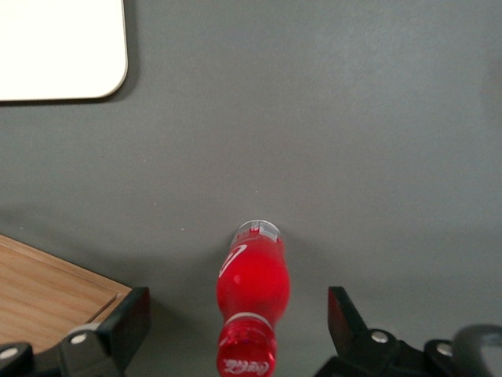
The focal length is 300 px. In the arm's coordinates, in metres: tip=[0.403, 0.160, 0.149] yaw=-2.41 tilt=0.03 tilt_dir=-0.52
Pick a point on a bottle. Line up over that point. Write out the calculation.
Bottle: pixel (252, 281)
Where the gripper would land: (240, 264)
Gap right in the image ≈ 0.008 m
Gap up in the image ≈ -0.007 m
Image right, in the arm's axes = (cos(yaw), sin(yaw)) = (cos(-2.41), sin(-2.41)) = (-0.744, -0.668)
Image up, in the arm's axes = (-sin(yaw), cos(yaw)) = (0.668, -0.744)
Move = gap right × image right + gap up × image up = 0.008 × (-0.744, -0.668) + (-0.007) × (0.668, -0.744) = (-0.011, 0.000) m
Goal = tip + move = (0.403, 0.160) + (-0.011, 0.000) = (0.392, 0.160) m
Length of the move = √((-0.011)² + 0.000²) = 0.011 m
Lined up already (within 0.02 m)? 0.011 < 0.02, so yes
